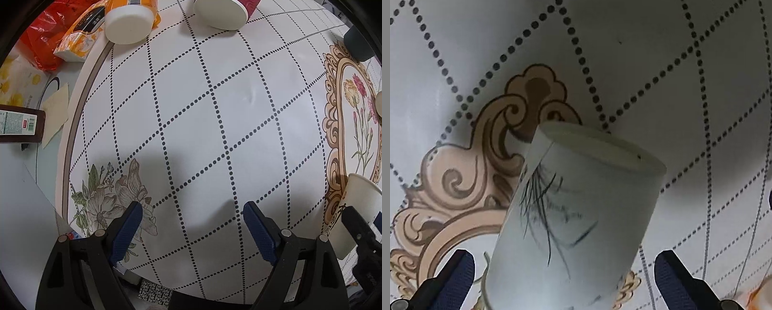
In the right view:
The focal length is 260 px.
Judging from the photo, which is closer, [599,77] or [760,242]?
[599,77]

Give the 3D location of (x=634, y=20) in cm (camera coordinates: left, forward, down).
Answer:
(-2.5, 10.6, -6.3)

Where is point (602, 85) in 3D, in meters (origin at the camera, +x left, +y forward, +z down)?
(-0.011, 0.119, -0.033)

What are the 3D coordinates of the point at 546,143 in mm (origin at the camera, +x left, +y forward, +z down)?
(12, 89, -4)

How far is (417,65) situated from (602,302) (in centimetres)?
13.4

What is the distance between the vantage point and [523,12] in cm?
9.7

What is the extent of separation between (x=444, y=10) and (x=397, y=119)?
0.060 m

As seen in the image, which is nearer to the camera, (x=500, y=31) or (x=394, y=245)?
(x=500, y=31)

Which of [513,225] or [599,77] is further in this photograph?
[599,77]

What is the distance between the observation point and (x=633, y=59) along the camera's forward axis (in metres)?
0.115

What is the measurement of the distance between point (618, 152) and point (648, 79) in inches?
1.85

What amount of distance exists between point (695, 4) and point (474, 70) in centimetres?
11.3

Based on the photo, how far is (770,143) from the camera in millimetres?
154

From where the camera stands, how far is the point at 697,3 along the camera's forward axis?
0.339 ft

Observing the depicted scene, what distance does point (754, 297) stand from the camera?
297 millimetres

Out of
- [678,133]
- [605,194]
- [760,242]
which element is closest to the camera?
[605,194]

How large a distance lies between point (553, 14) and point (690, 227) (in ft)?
0.559

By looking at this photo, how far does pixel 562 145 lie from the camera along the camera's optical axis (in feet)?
0.278

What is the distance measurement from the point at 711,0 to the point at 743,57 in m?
0.039

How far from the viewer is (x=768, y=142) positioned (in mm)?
152

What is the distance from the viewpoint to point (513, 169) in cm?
13.2

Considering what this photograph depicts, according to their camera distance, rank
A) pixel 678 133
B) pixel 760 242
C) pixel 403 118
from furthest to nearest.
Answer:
pixel 760 242 > pixel 678 133 > pixel 403 118

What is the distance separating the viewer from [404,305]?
0.193 ft
